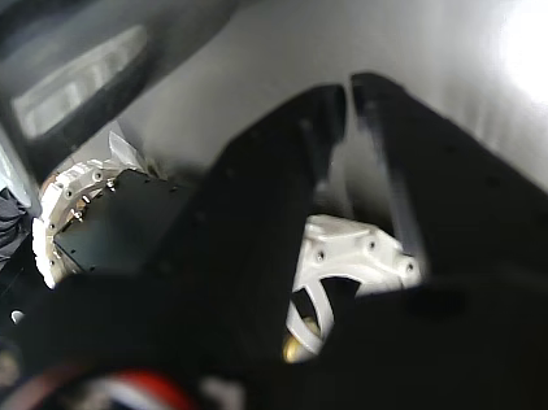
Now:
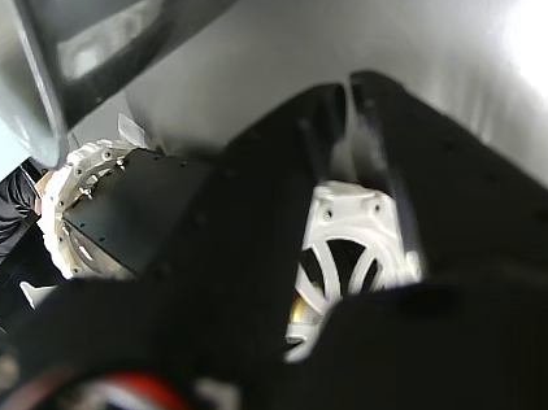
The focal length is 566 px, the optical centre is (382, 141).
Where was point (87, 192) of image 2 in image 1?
[78, 215]
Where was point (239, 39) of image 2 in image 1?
[226, 63]
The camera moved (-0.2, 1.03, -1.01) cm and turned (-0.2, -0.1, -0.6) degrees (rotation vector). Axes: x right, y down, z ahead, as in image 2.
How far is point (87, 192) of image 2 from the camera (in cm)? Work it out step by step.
In image 1: (78, 215)
Lens distortion: too large to triangulate
Estimated depth ≈ 32.1 cm
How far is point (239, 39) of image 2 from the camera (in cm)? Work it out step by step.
In image 1: (226, 63)
Lens distortion: too large to triangulate
Estimated depth ≈ 23.7 cm
